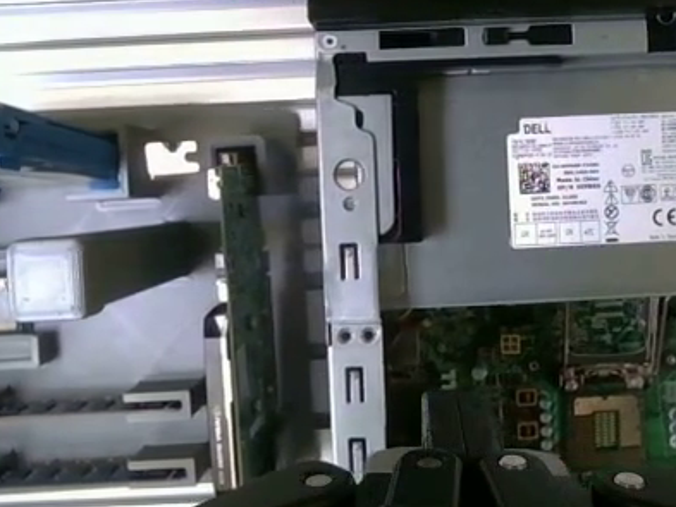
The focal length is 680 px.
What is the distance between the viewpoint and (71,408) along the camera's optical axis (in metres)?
0.387

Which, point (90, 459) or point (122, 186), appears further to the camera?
point (90, 459)

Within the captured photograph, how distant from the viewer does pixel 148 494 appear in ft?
1.328

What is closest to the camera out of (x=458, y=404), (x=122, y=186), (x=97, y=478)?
(x=458, y=404)

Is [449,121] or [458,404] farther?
[449,121]

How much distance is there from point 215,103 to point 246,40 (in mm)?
39

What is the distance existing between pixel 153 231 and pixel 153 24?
12.4cm

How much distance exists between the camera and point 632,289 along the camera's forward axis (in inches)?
8.51

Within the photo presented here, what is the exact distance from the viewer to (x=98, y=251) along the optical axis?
0.874 feet

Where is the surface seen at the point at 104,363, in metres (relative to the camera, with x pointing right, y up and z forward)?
(-0.127, -0.060, 0.393)

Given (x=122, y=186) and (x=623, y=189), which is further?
(x=122, y=186)

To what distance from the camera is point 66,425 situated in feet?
1.307

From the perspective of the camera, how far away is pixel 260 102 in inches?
14.87

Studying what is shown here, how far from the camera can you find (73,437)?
0.398 metres

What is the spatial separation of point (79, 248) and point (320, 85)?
107 mm

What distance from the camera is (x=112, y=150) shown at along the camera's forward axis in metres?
0.347

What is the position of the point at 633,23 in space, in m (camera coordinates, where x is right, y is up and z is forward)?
(0.092, 0.072, 0.199)

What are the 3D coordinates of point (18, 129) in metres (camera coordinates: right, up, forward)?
(-0.120, 0.047, 0.266)

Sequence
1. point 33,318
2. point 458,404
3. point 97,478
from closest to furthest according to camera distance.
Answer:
point 458,404
point 33,318
point 97,478

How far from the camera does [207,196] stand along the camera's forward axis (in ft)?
1.244

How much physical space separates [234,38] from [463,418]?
11.40 inches

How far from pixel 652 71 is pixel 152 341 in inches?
11.49

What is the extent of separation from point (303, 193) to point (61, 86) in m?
0.148
